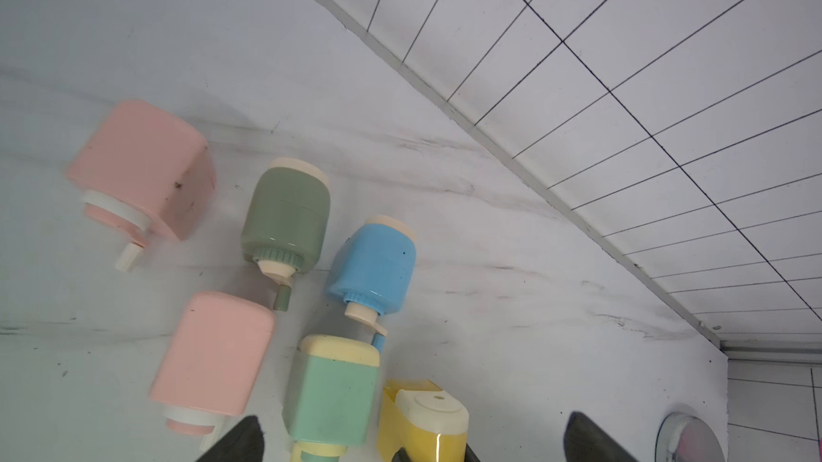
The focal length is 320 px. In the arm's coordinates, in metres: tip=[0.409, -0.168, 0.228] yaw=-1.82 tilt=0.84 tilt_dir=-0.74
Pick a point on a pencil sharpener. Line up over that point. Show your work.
Pencil sharpener: pixel (430, 434)
Spot straight below the gripper: (307, 376)
Offset right in the picture ≈ 0.080 m
Offset up in the picture ≈ -0.036 m
Picture right, in the arm's axes = (cos(yaw), sin(yaw)) = (cos(-1.82), sin(-1.82)) = (-0.247, -0.969)
Picture up, in the arm's axes = (-sin(yaw), cos(yaw)) = (0.969, -0.247)
Move = offset right × picture right + offset up × picture up = 0.080 × (-0.247, -0.969) + (-0.036) × (0.969, -0.247) = (-0.055, -0.069) m
Target = tip + move = (0.409, -0.168) + (-0.055, -0.069) = (0.354, -0.237) m
Distance to move = √((-0.055)² + (-0.069)²) = 0.088 m
Lined up to begin with (within 0.02 m)? 0.088 ≥ 0.02, so no
